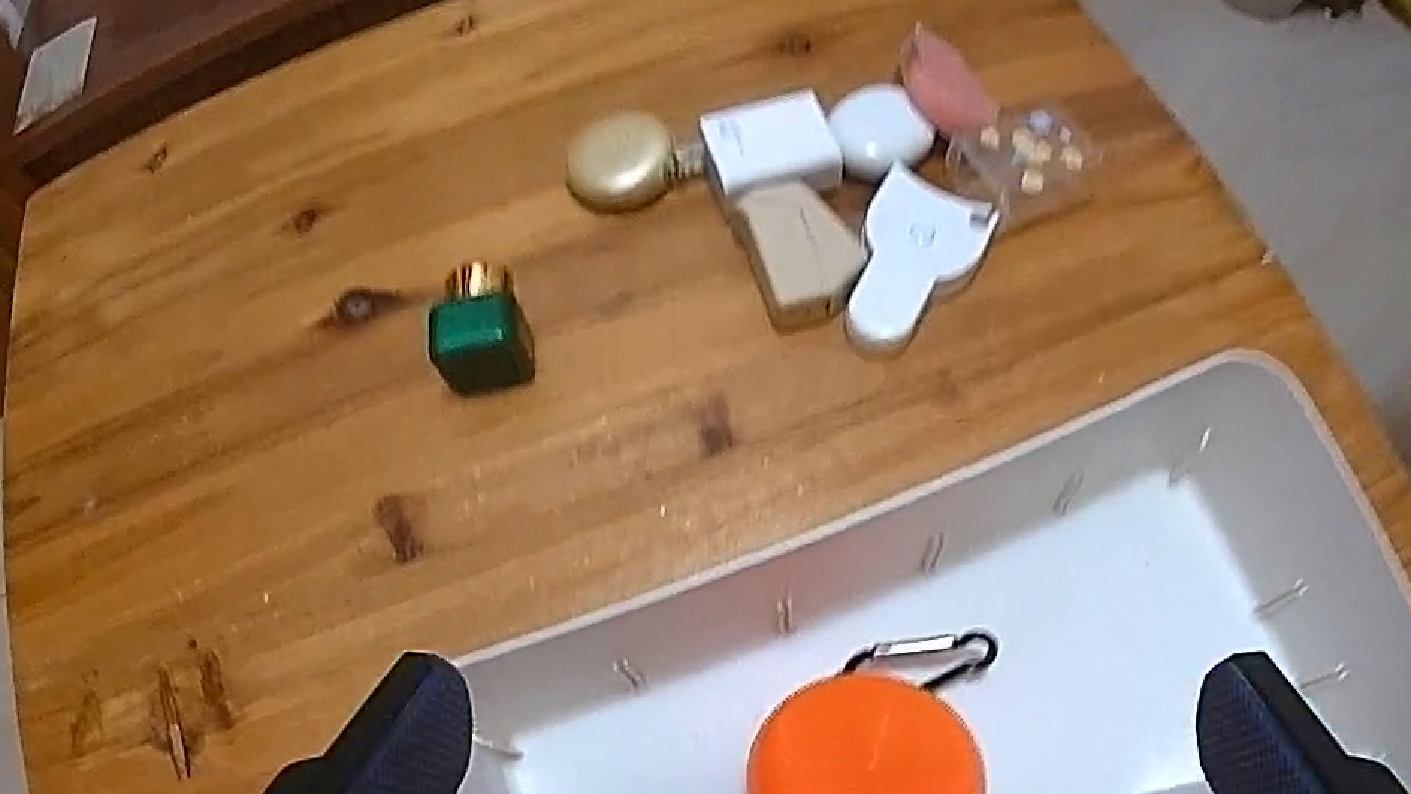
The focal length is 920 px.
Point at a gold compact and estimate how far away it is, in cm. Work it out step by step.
Location: (627, 159)
Opposite edges: (572, 194), (670, 133)
Span in pixels = sqrt((670 - 572)^2 + (194 - 133)^2) = 115 px
Real span ≈ 5.2 cm
Depth = focal length * real span / span in pixels = 920 * 5.2 / 115 = 41.6 cm
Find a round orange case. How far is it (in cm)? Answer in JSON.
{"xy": [867, 779], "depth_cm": 26.1}
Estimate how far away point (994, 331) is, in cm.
38.8
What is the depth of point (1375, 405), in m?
1.11
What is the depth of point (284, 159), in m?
0.41
